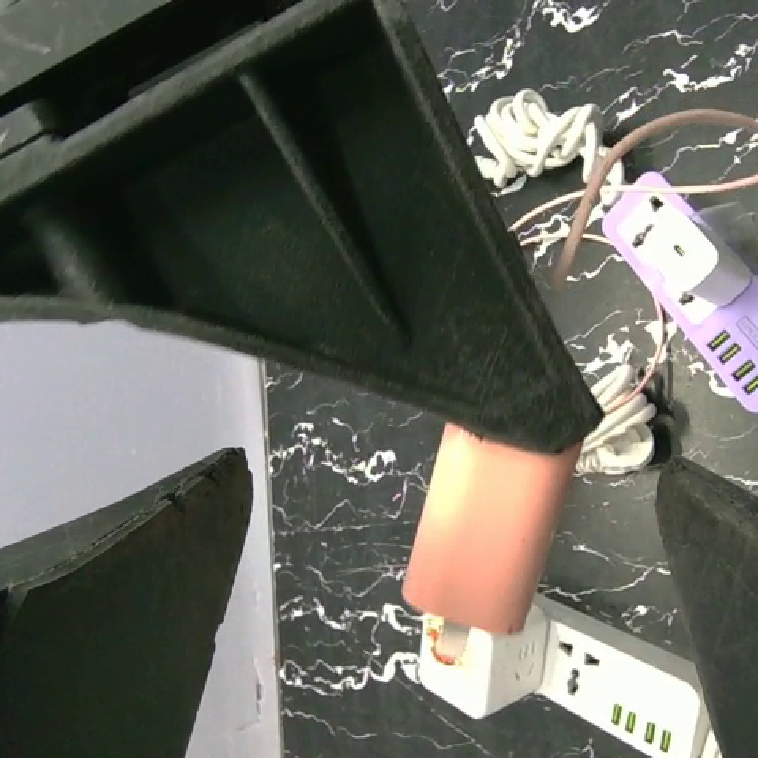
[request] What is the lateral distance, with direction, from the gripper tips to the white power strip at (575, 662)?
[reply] right 7.2 cm
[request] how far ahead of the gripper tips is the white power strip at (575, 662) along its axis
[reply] 5.5 cm
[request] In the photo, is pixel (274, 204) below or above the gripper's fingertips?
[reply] above
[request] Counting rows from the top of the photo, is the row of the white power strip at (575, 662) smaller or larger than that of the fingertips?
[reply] larger
